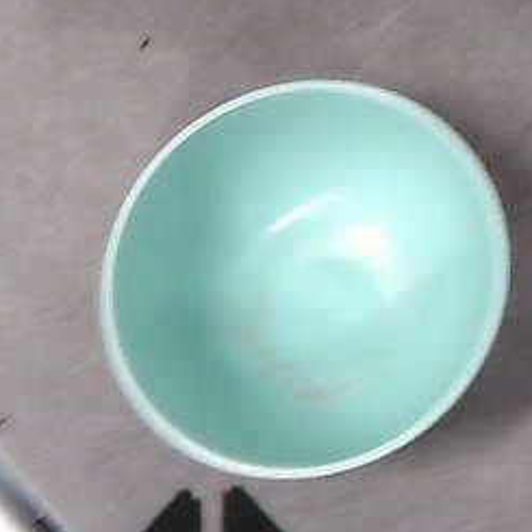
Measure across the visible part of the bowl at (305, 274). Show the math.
Physical span ≈ 11.9 cm
Edges: (101, 295), (508, 264)
Span in the image = √((508 − 101)² + (295 − 264)²) = 408 px
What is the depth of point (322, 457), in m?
0.28
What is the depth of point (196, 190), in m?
0.32
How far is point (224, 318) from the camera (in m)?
0.34
